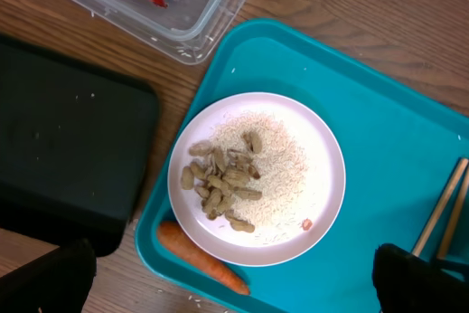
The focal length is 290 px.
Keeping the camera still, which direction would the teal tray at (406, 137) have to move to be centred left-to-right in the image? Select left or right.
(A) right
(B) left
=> (B) left
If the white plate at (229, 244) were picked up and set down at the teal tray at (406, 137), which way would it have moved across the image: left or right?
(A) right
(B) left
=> (A) right
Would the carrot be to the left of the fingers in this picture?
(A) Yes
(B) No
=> (A) Yes
